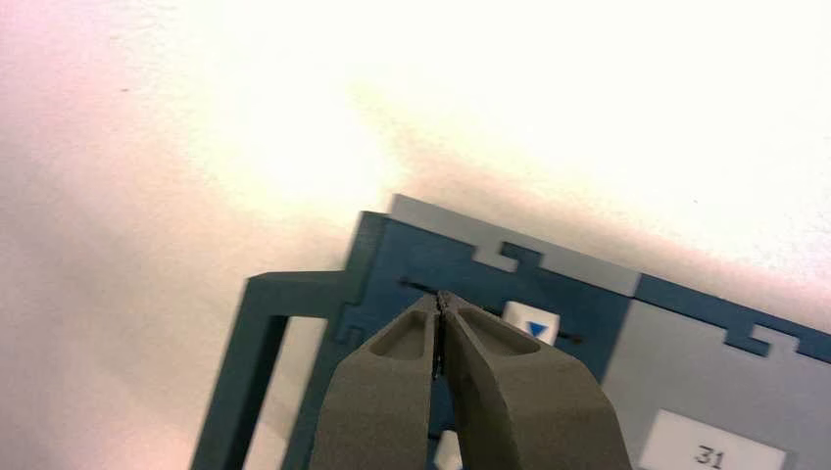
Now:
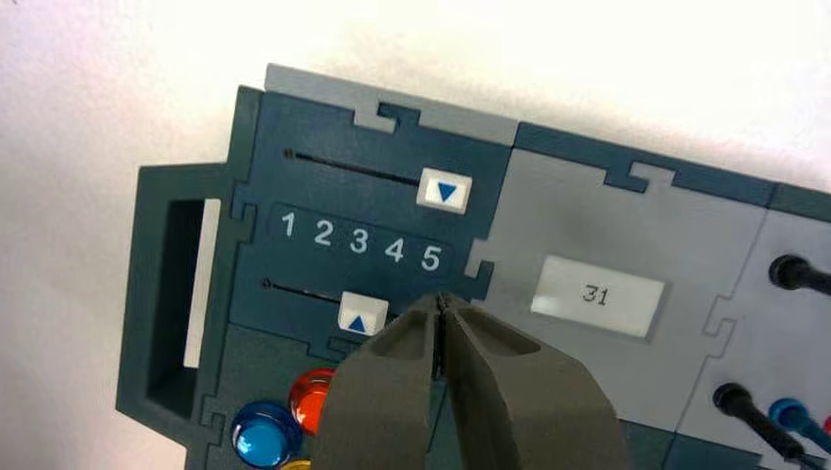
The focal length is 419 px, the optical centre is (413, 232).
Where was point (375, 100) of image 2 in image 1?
[500, 239]
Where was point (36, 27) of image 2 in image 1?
[141, 113]
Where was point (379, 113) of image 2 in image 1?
[502, 252]
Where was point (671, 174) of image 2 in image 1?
[795, 341]
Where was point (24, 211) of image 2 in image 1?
[88, 283]
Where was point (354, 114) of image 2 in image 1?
[476, 250]
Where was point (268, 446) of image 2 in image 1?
out of view
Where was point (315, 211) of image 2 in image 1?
hidden
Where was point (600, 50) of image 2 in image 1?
[683, 185]
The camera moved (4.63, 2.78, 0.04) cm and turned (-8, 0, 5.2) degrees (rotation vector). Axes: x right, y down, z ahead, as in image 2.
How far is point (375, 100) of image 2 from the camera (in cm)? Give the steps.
Same point in image 1: (500, 239)
Lens distortion: small
Without the rotation = (500, 239) rotated by (8, 0, -5.2) degrees = (498, 172)
Parallax in x = 498 - 375 = 123 px
Pixels from centre = 498 - 413 = 85 px
Depth = (focal length * move right - pixels from centre * move ahead) / parallax = (419 * 4.63 - 85 * 0.04) / 123 = (1939.97 - 3.4) / 123 = 1936.57 / 123 = 15.7 cm
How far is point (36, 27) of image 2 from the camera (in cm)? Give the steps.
Same point in image 1: (141, 113)
Lens distortion: small
Without the rotation = (141, 113) rotated by (8, 0, -5.2) degrees = (115, 74)
Parallax in x = 115 - 36 = 79 px
Pixels from centre = 115 - 413 = -298 px
Depth = (focal length * move right - pixels from centre * move ahead) / parallax = (419 * 4.63 - (-298) * 0.04) / 79 = (1939.97 - (-11.92)) / 79 = 1951.89 / 79 = 24.7 cm
